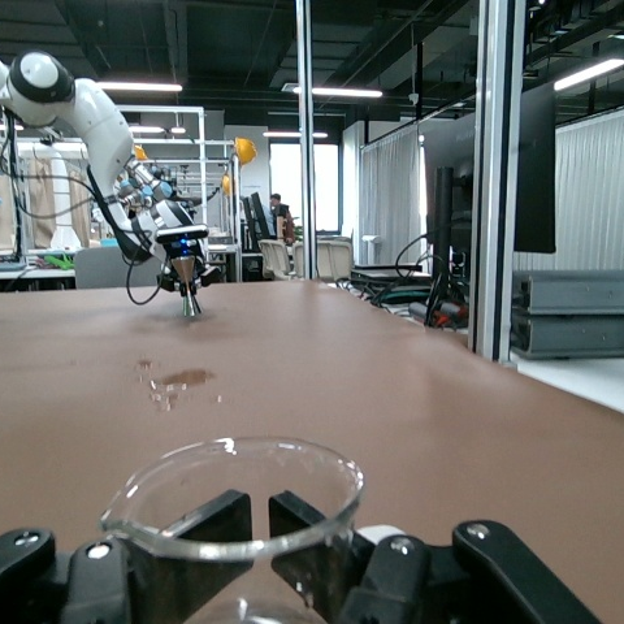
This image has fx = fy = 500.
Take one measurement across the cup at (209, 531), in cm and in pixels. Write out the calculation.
Physical size ≈ 5.2 cm
Edges: (105, 531), (352, 531)
Apparent size = 352 - 105 = 247 px
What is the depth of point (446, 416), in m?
0.48
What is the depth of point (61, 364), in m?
0.71
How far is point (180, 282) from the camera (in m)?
1.07
